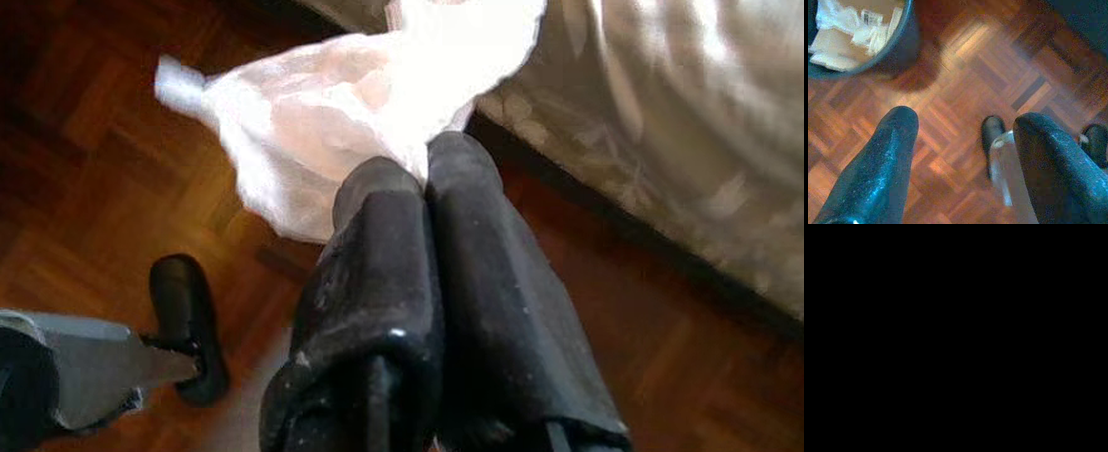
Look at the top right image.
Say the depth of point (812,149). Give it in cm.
63.0
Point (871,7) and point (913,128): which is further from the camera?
point (871,7)
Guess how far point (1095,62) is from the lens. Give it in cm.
63.9
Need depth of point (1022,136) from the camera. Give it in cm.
9.6
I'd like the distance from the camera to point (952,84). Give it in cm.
63.7
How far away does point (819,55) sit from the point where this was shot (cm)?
43.2
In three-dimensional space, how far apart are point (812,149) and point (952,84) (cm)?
45.3
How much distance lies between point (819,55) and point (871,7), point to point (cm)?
15.4
